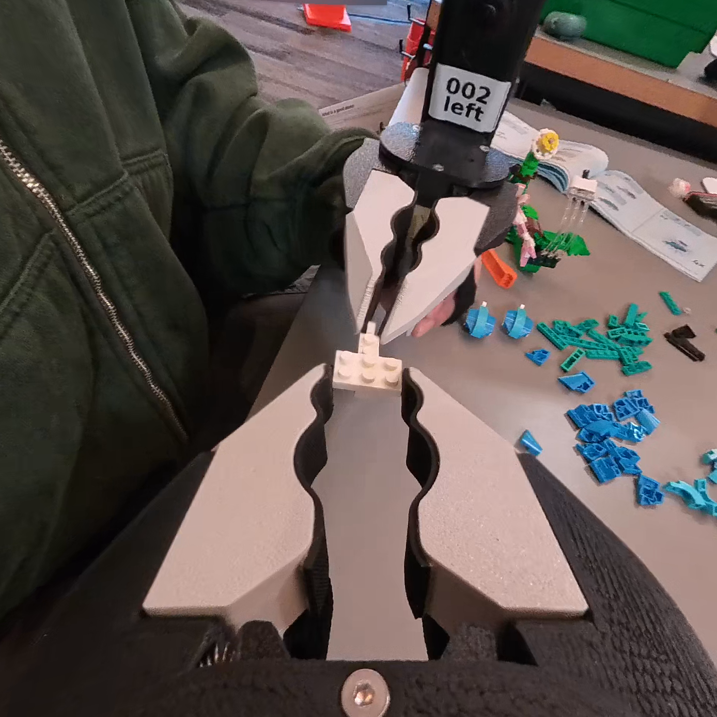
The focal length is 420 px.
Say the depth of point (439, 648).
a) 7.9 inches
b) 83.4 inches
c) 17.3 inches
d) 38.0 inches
a
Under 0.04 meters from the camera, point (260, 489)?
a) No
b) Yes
a
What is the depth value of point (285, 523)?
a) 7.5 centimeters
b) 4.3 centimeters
a
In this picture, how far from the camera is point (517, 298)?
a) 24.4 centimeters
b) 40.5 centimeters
b
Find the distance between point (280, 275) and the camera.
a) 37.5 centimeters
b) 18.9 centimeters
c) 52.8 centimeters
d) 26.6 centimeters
a
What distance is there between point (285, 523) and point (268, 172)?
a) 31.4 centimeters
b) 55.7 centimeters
a
